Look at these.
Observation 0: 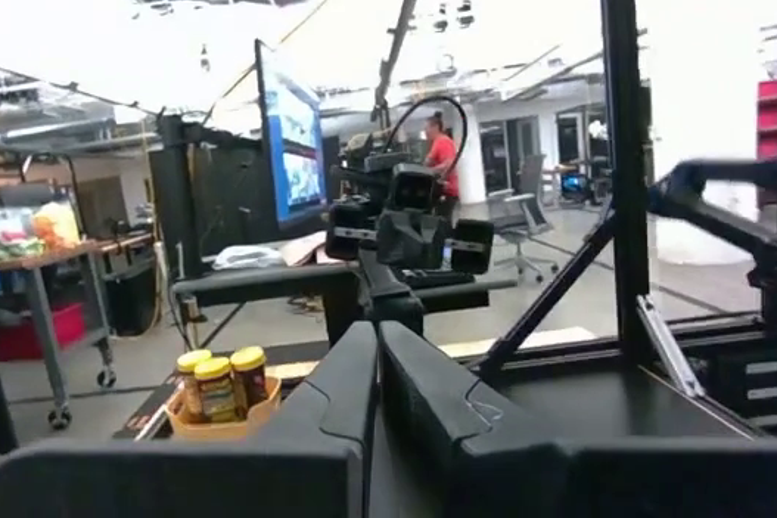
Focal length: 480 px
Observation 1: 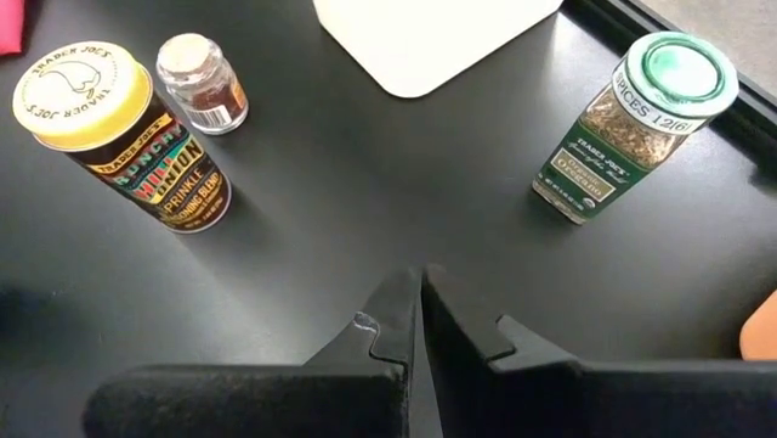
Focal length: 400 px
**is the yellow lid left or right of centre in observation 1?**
Left.

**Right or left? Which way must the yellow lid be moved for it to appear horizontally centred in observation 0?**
Right.

